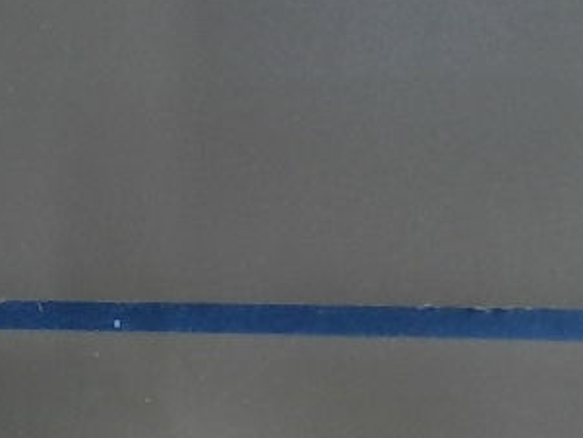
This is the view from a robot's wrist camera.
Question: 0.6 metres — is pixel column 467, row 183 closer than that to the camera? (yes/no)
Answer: yes

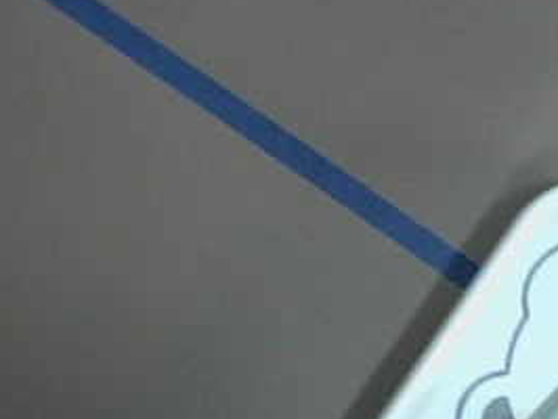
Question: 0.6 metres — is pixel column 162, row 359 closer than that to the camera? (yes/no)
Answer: yes

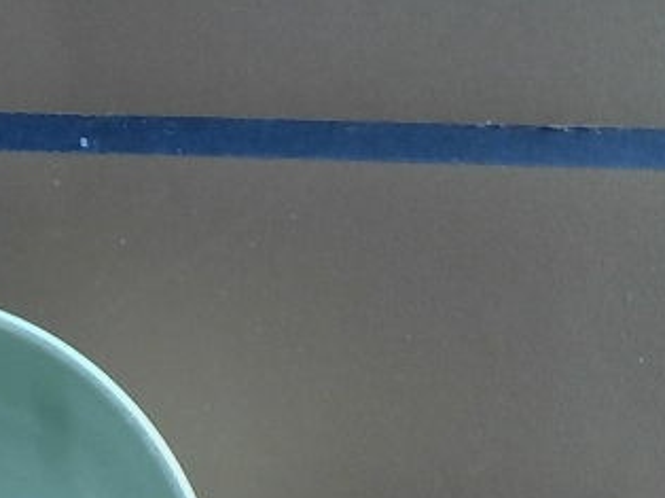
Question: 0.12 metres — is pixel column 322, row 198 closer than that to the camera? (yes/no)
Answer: no

